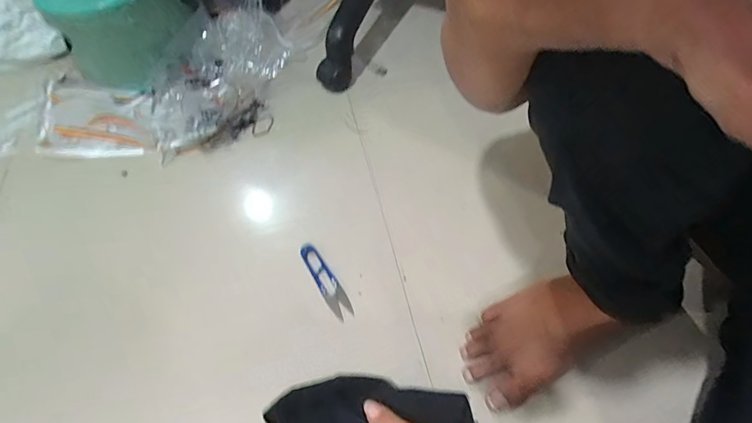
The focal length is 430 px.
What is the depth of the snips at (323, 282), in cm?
58.1
